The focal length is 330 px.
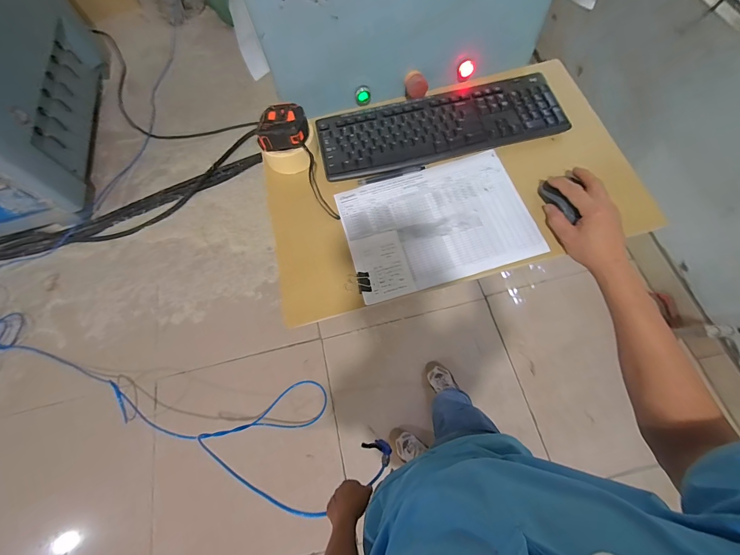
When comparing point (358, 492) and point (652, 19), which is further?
point (652, 19)

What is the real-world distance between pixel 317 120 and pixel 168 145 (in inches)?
71.30

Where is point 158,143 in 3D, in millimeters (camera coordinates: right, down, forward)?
(-1237, -783, 1932)

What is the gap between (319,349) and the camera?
4.937 feet

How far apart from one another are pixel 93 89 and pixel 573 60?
2740 mm

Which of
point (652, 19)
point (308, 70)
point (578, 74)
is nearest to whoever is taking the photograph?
point (308, 70)

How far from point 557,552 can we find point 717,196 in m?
1.491

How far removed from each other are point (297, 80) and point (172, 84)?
2.295 metres

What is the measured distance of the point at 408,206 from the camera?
0.548 m

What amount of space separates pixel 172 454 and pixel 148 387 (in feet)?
1.033

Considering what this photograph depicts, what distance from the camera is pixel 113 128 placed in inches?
84.60

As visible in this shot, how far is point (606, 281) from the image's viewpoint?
46.0 centimetres

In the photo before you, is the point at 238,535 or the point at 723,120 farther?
the point at 238,535

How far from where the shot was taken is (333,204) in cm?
55.6

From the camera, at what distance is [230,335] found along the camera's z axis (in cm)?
161.9

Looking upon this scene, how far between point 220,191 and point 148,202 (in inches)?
15.06

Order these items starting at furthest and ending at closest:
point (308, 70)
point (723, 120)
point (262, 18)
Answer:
point (723, 120) > point (308, 70) > point (262, 18)

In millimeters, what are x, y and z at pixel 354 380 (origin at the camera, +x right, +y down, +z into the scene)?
(-67, 441, 1422)

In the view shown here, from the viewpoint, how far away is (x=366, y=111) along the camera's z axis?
1.973ft

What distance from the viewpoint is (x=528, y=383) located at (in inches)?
55.48

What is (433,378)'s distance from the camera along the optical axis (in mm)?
1376

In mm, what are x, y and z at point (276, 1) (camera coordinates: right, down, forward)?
(-129, -383, 458)

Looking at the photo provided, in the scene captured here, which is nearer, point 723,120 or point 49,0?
point 723,120
